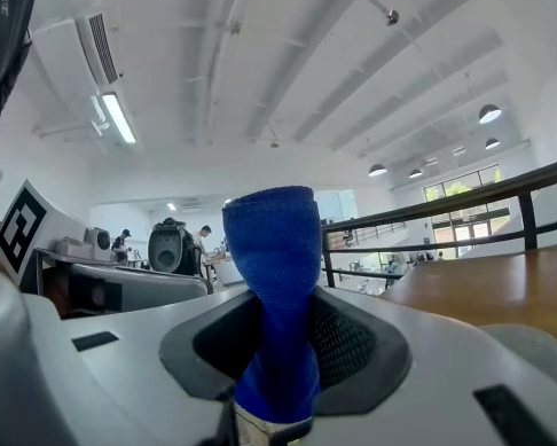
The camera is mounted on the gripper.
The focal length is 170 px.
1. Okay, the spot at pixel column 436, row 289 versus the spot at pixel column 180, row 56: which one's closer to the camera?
the spot at pixel column 436, row 289
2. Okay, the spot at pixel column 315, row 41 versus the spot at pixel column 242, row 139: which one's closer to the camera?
the spot at pixel column 315, row 41
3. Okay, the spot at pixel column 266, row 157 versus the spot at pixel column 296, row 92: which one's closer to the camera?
the spot at pixel column 296, row 92
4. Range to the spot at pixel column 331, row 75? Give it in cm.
about 255 cm
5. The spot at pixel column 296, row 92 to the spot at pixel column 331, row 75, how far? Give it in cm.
about 79 cm
